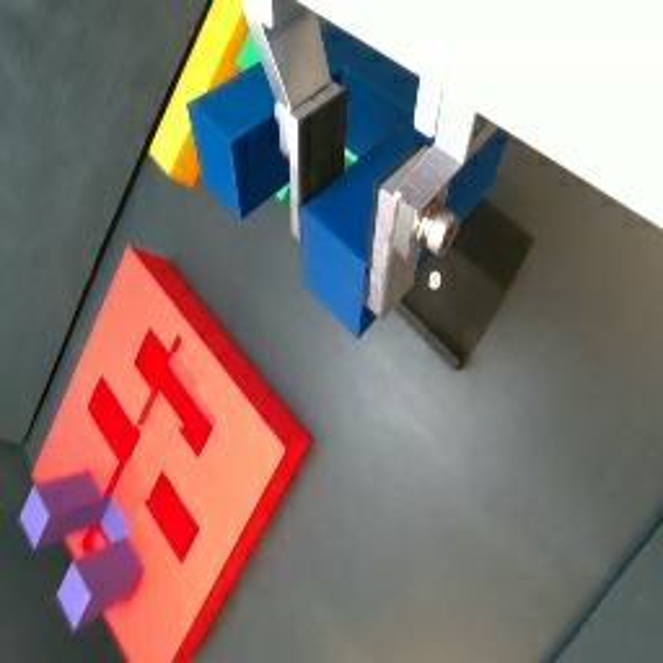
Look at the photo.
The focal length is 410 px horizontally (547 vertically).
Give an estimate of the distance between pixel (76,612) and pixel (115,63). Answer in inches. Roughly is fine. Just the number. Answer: 16
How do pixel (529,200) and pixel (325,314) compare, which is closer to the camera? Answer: pixel (529,200)
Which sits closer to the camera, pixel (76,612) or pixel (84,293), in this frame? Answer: pixel (76,612)
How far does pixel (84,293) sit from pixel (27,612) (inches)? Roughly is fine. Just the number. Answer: 11
